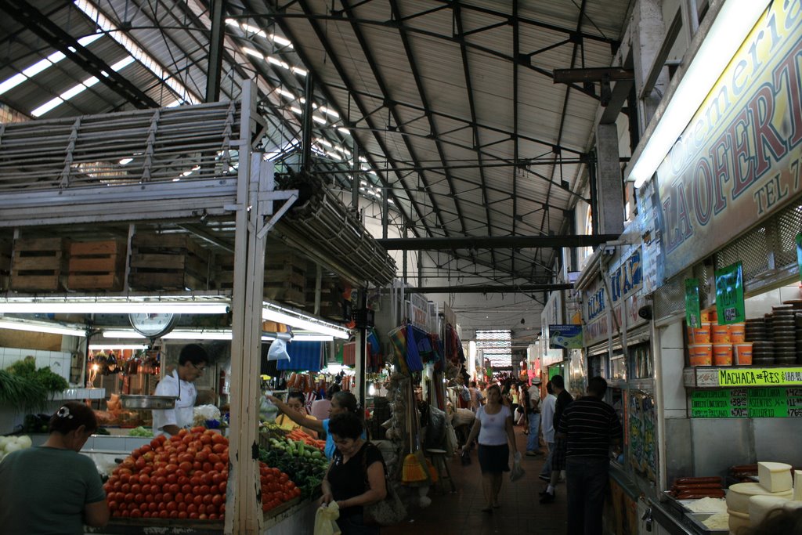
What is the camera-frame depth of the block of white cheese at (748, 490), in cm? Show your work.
Edges: (725, 497), (791, 497)
Physical size across the view ≈ 35.1 cm
Size in the image = 791 - 725 = 66 px
Focal length ≈ 620 px
Distance = focal length × physical size / size in the image = 620 × 35.1 / 66 = 329.7 cm
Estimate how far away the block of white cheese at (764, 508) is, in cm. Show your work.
Edges: (750, 521), (789, 500)
Physical size across the view ≈ 18.6 cm
Size in the image = √((789 - 750)² + (521 - 500)²) = 44 px
Distance = focal length × physical size / size in the image = 620 × 18.6 / 44 = 262.1 cm
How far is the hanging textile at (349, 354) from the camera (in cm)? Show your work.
Edges: (349, 341), (349, 366)
Physical size across the view ≈ 33.0 cm
Size in the image = 366 - 341 = 25 px
Distance = focal length × physical size / size in the image = 620 × 33.0 / 25 = 818.4 cm
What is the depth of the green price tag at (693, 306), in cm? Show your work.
Edges: (692, 278), (693, 327)
Physical size across the view ≈ 30.0 cm
Size in the image = √((693 - 692)² + (327 - 278)²) = 49 px
Distance = focal length × physical size / size in the image = 620 × 30.0 / 49 = 379.6 cm
